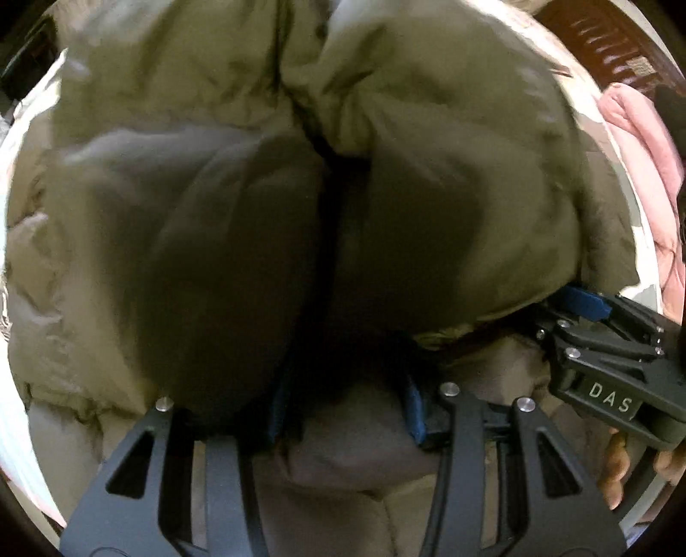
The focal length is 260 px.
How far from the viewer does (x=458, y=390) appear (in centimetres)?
7.6

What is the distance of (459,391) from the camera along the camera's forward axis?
7.5 centimetres
